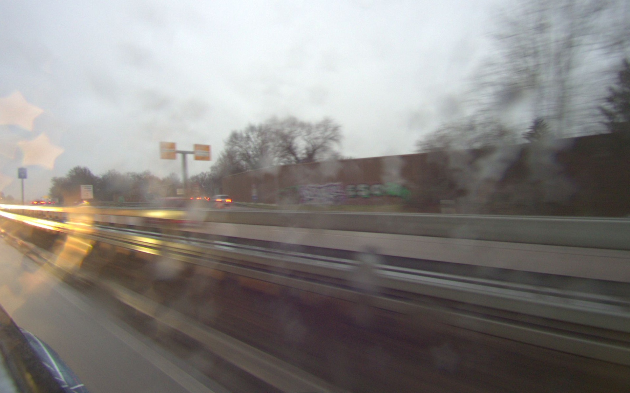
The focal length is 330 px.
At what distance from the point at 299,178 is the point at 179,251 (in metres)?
15.8

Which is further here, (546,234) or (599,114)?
(599,114)

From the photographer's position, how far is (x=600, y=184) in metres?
19.2

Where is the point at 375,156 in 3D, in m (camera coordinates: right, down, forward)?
(6.58, -3.82, 32.88)

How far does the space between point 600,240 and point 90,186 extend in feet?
307

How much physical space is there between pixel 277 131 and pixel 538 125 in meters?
30.5

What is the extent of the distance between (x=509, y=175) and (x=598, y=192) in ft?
19.7

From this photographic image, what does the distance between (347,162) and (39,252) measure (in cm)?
2852

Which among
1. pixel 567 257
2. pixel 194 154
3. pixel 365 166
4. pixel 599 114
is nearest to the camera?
pixel 567 257

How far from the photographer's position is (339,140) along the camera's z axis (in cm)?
4733

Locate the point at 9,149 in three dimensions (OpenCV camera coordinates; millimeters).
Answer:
(-17761, -2654, 19338)

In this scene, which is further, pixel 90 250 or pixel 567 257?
pixel 90 250

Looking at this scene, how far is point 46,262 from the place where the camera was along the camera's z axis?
8343 mm

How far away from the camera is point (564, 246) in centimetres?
217

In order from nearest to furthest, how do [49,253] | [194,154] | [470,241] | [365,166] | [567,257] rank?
[567,257] → [470,241] → [49,253] → [365,166] → [194,154]

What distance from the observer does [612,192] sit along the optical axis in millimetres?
16507

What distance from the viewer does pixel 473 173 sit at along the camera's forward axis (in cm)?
2689

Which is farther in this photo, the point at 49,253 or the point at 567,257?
the point at 49,253

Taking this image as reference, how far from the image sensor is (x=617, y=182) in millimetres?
16696

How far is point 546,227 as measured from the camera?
224 centimetres

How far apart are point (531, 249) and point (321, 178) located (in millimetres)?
35024

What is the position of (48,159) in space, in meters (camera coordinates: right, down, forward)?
(-16.47, -2.16, 20.58)

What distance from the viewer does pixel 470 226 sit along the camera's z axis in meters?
2.57
